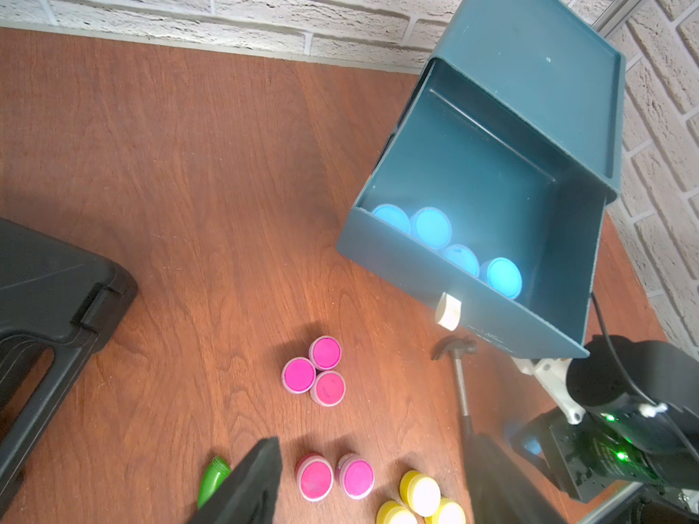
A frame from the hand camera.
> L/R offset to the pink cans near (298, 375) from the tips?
Left 78 millimeters.
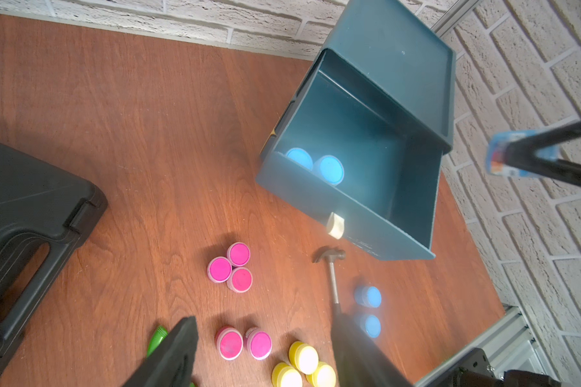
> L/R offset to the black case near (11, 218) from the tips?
Left 262 millimeters.
